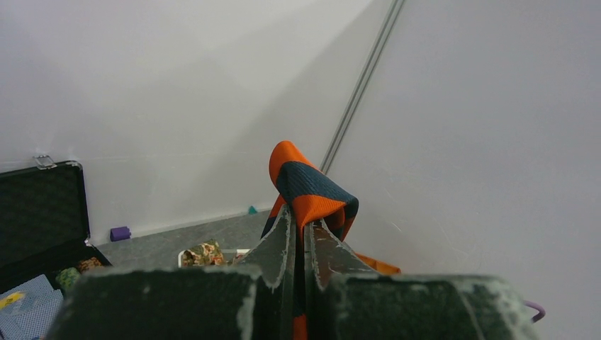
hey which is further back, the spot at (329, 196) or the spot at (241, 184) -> The spot at (241, 184)
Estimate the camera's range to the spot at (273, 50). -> 31.2 inches
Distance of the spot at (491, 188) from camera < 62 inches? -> Yes
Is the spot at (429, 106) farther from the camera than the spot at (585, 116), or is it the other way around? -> The spot at (429, 106)
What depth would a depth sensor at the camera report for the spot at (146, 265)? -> 30.1 inches
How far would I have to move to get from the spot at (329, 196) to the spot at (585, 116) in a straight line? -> 31.8 inches
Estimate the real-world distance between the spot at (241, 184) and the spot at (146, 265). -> 14.3 inches
